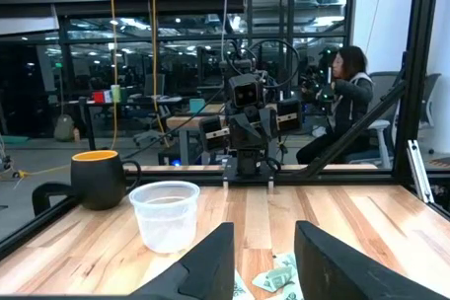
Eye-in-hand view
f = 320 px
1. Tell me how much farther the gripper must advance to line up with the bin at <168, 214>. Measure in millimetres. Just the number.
313
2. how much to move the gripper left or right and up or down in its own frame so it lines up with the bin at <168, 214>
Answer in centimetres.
left: 11.2 / down: 14.4
